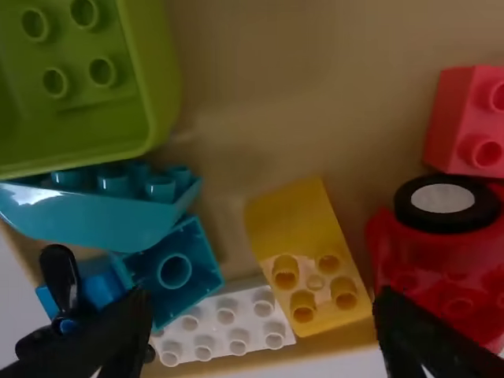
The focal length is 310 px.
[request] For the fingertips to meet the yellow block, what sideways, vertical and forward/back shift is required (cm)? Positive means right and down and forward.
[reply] [1.3, -0.9, 1.9]
